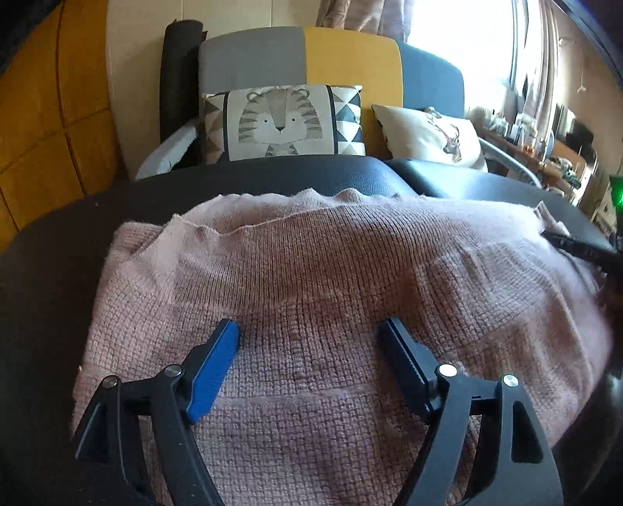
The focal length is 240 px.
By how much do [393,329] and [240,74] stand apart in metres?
0.876

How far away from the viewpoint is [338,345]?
0.101 metres

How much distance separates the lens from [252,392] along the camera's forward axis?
8.8 centimetres

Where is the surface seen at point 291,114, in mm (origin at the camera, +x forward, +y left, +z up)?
(618, 48, 432)

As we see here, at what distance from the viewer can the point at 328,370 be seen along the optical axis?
9.5 centimetres

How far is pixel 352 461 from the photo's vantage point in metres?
0.067

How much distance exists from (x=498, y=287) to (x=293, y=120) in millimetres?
692

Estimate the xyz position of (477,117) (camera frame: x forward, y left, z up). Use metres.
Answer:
(1.009, -1.067, 0.886)

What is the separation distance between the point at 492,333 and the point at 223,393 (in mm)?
128

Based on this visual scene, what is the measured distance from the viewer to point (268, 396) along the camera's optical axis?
0.087m

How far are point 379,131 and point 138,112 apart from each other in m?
1.080

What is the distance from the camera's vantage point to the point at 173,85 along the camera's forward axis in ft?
1.980

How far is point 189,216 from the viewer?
0.151 meters

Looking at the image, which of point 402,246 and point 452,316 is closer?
point 452,316

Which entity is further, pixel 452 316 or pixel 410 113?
pixel 410 113

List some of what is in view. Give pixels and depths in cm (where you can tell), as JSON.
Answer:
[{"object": "desk", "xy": [58, 272]}, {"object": "sweater", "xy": [312, 272], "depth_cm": 12.2}]

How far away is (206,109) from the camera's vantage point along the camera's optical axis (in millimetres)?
600

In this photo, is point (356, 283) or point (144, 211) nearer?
point (356, 283)
